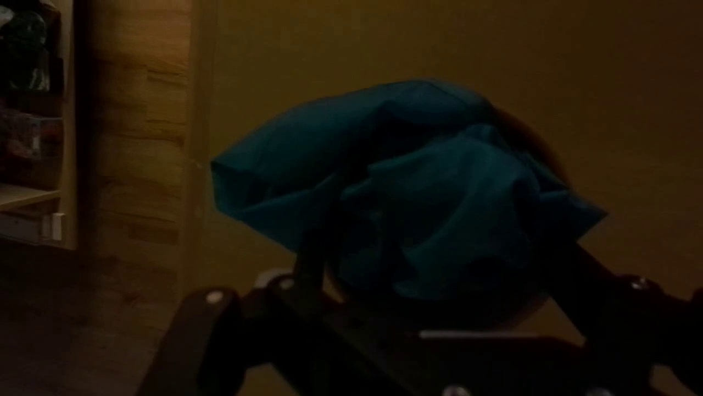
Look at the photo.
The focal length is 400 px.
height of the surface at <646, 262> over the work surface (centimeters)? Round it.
0 cm
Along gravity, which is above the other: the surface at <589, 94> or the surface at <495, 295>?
The surface at <495, 295>
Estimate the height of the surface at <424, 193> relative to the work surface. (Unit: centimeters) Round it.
15 cm
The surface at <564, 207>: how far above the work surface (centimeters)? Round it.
14 cm
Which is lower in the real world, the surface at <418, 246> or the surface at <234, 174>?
The surface at <234, 174>
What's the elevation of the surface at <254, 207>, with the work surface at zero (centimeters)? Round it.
14 cm
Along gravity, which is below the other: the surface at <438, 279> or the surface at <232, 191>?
The surface at <232, 191>
